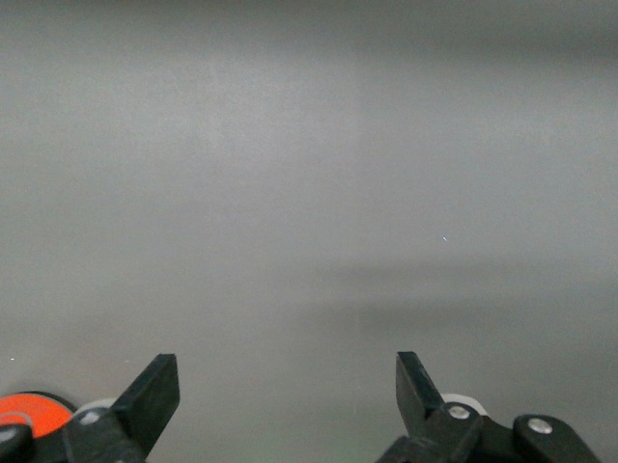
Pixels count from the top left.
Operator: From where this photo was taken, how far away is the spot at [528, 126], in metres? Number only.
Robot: 0.558
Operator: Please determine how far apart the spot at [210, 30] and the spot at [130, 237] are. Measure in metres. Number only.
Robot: 0.326
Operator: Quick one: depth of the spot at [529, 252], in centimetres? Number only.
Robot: 58.9
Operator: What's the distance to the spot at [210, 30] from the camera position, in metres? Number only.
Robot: 0.526
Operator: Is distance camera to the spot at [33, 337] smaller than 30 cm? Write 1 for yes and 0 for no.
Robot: 0
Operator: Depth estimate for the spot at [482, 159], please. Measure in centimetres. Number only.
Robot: 56.4
